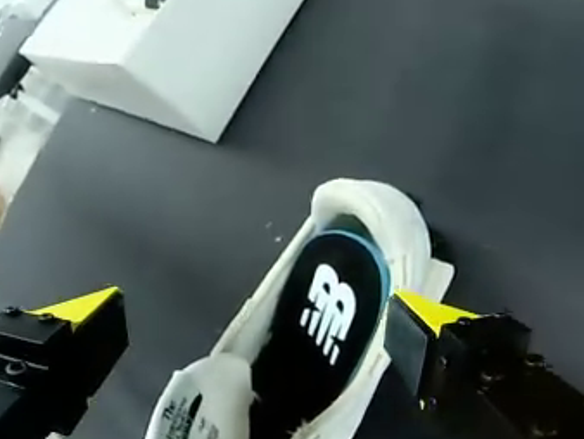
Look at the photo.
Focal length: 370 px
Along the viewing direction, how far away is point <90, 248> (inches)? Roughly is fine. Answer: 15 inches
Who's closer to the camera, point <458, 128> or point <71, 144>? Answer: point <458, 128>
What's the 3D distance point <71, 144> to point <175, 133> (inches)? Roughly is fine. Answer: 9 inches
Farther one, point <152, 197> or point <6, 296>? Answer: point <6, 296>
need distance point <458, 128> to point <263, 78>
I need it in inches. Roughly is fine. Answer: 8 inches
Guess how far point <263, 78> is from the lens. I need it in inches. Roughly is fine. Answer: 14 inches
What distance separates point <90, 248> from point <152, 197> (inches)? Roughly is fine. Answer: 4 inches
